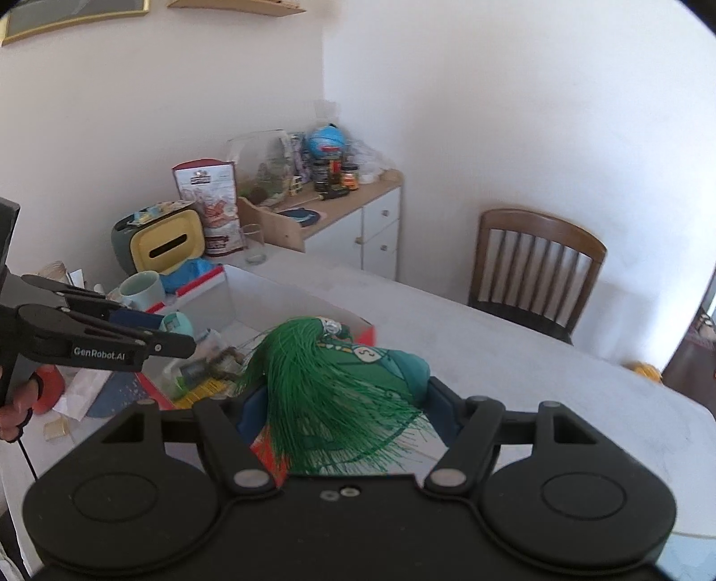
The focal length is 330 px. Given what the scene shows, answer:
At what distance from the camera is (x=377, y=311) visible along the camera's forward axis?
1.903 feet

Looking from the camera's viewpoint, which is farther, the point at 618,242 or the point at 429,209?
the point at 429,209

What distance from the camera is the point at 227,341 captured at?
517mm

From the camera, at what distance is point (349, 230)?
3.175ft

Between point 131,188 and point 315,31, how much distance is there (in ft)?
3.01

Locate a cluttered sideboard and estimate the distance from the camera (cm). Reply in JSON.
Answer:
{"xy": [339, 201], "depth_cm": 99.9}

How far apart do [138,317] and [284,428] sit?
0.20m

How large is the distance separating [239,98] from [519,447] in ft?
3.59

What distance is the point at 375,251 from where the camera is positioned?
3.825 feet

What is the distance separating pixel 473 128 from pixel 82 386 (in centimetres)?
125.8

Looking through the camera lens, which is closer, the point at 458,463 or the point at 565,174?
the point at 458,463

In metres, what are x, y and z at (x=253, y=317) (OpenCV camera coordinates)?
(-0.160, 0.018, 0.523)

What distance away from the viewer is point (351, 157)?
1.13 m

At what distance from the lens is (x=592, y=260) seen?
86.7 cm

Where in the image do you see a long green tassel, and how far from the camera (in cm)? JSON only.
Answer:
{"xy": [330, 393], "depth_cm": 11.5}

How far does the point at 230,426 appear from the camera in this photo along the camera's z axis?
0.08m

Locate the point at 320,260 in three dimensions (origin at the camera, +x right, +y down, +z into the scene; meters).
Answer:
(-0.071, -0.101, 0.736)

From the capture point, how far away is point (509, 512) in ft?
0.14

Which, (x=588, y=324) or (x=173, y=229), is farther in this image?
(x=588, y=324)
